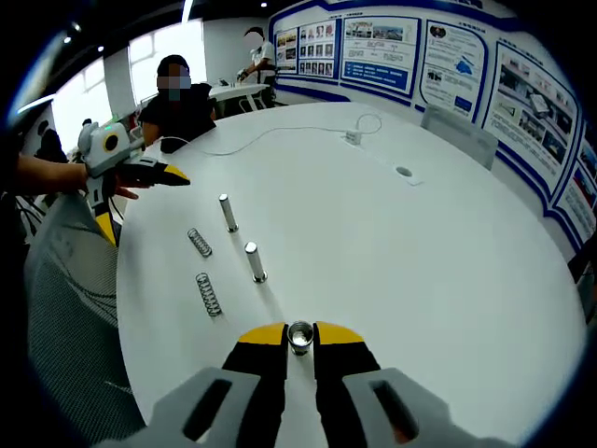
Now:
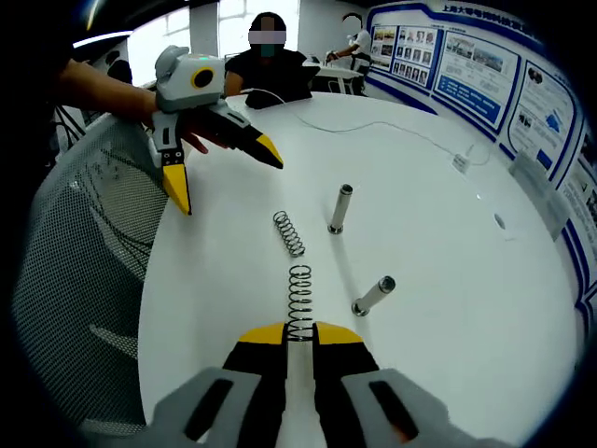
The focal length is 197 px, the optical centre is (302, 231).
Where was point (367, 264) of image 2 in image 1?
[260, 246]
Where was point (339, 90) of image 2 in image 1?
[249, 106]
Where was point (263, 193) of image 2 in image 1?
[180, 222]
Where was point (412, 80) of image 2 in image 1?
[319, 75]
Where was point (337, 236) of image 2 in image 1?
[235, 234]
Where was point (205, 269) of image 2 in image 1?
[152, 286]
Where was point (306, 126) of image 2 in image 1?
[209, 156]
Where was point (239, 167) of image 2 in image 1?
[161, 208]
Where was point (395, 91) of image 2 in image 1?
[306, 89]
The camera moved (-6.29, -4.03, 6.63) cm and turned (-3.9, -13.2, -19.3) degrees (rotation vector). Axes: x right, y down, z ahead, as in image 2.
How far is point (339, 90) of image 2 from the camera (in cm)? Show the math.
Match in image 1: (249, 106)
Lens distortion: too large to triangulate
Depth by eye ~ 181.1 cm
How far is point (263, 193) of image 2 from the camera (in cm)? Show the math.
Match in image 1: (180, 222)
Lens distortion: too large to triangulate
Depth by eye ~ 24.4 cm
